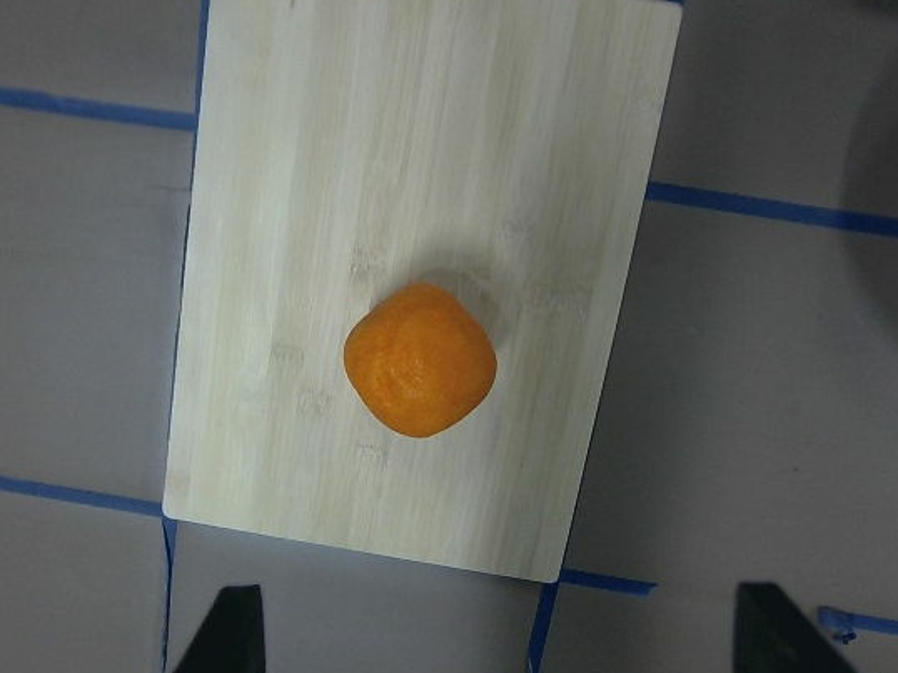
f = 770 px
> What's the grasp width for the orange?
approximately 6.8 cm
> Quick one: depth of the orange?
approximately 36.8 cm
